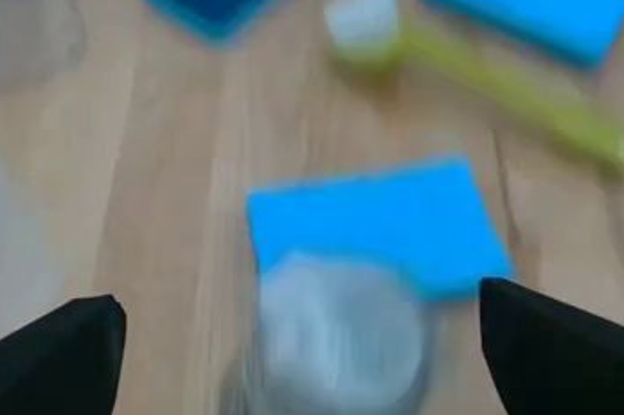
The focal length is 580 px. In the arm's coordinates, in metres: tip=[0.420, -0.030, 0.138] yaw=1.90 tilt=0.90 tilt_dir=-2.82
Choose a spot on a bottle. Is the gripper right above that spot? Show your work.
Bottle: pixel (328, 379)
Where the gripper would land: (296, 302)
Error right in the image ~ 0.001 m
Error up in the image ~ -0.021 m
Image right, in the arm's axes = (cos(yaw), sin(yaw)) = (cos(1.90), sin(1.90)) = (-0.323, 0.946)
Image up, in the arm's axes = (-sin(yaw), cos(yaw)) = (-0.946, -0.323)
Move = error right * image right + error up * image up = 0.001 * (-0.323, 0.946) + (-0.021) * (-0.946, -0.323) = (0.020, 0.008) m
Target = tip + move = (0.420, -0.030) + (0.020, 0.008) = (0.440, -0.022) m
Distance to move = sqrt(0.020**2 + 0.008**2) = 0.022 m
Lined up (within 0.02 m)? 0.022 >= 0.02, so no
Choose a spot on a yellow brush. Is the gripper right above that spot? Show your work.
Yellow brush: pixel (374, 42)
Where the gripper would land: (296, 302)
Error right in the image ~ 0.056 m
Error up in the image ~ 0.179 m
Image right, in the arm's axes = (cos(yaw), sin(yaw)) = (cos(1.90), sin(1.90)) = (-0.323, 0.946)
Image up, in the arm's axes = (-sin(yaw), cos(yaw)) = (-0.946, -0.323)
Move = error right * image right + error up * image up = 0.056 * (-0.323, 0.946) + 0.179 * (-0.946, -0.323) = (-0.187, -0.005) m
Target = tip + move = (0.420, -0.030) + (-0.187, -0.005) = (0.233, -0.035) m
Distance to move = sqrt((-0.187)**2 + (-0.005)**2) = 0.187 m
Lined up (within 0.02 m)? 0.187 >= 0.02, so no
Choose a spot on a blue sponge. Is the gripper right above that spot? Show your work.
Blue sponge: pixel (403, 220)
Where the gripper would land: (296, 302)
Error right in the image ~ 0.059 m
Error up in the image ~ 0.084 m
Image right, in the arm's axes = (cos(yaw), sin(yaw)) = (cos(1.90), sin(1.90)) = (-0.323, 0.946)
Image up, in the arm's axes = (-sin(yaw), cos(yaw)) = (-0.946, -0.323)
Move = error right * image right + error up * image up = 0.059 * (-0.323, 0.946) + 0.084 * (-0.946, -0.323) = (-0.099, 0.029) m
Target = tip + move = (0.420, -0.030) + (-0.099, 0.029) = (0.321, -0.001) m
Distance to move = sqrt((-0.099)**2 + 0.029**2) = 0.103 m
Lined up (within 0.02 m)? 0.103 >= 0.02, so no
